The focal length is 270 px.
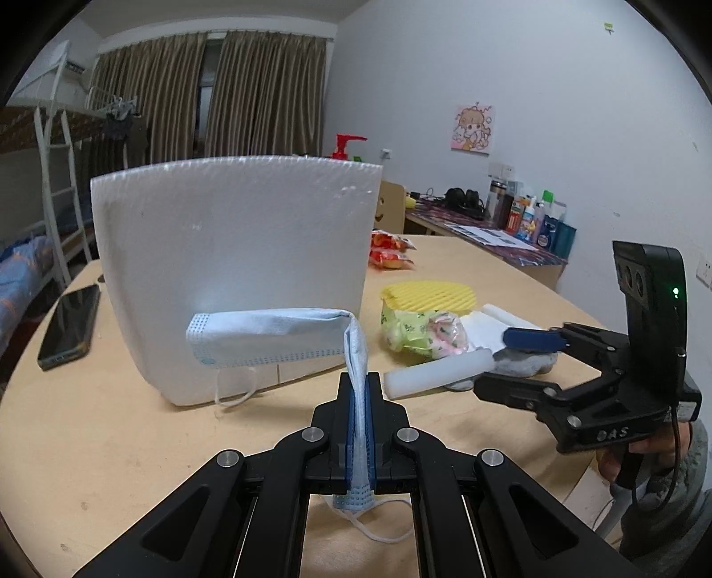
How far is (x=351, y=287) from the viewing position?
0.632ft

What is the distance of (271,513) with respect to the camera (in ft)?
0.155

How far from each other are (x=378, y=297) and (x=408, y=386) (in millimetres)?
167

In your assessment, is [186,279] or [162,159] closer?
[186,279]

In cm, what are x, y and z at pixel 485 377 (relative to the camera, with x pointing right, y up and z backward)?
(6.8, -3.7, -13.3)

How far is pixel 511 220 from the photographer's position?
1.079 metres

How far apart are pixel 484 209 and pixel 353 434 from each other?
138.1 cm

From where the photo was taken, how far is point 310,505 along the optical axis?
0.126 metres

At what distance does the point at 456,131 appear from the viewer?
1.331m

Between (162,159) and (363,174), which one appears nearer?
(363,174)

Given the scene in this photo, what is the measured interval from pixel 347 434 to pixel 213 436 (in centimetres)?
12.7

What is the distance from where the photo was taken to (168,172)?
0.094 metres

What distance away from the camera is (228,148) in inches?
106.23

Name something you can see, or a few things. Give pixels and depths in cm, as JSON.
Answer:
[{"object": "blue face mask", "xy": [272, 336], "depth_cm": 12.9}, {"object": "white foam box", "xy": [236, 271], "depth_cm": 14.1}]

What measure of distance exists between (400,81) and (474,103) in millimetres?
877

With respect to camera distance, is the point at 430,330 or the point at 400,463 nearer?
the point at 400,463

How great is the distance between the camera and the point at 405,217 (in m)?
1.038

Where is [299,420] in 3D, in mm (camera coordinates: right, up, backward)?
(-41, -79, -179)
